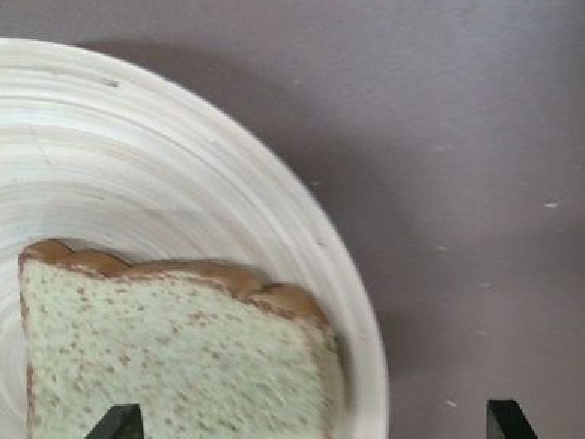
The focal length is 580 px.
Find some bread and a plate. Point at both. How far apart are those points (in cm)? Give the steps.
Bread: at (227, 363), depth ≈ 23.9 cm
Plate: at (11, 142), depth ≈ 24.1 cm
Offset in the image plane ≈ 12.9 cm
Depth offset = 24.1 - 23.9 = 0.2 cm
Straight-line distance = sqrt(offset in the image plane^2 + depth offset^2) = sqrt(12.9^2 + 0.2^2) = 12.9 cm
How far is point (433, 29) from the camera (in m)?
0.258
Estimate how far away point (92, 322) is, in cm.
24.5
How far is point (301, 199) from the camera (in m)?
0.227
